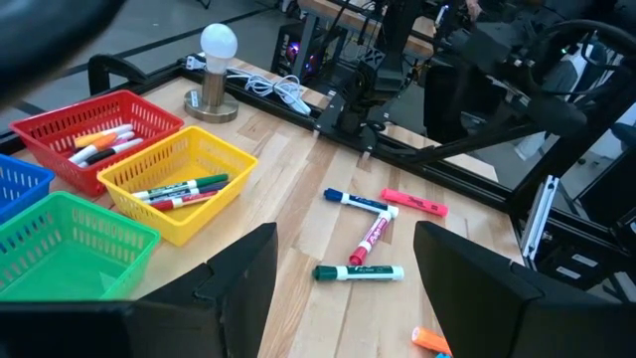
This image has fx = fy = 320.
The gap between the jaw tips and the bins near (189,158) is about 40.7 cm.
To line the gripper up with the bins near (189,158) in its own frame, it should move 19.9 cm left and 7.0 cm down.
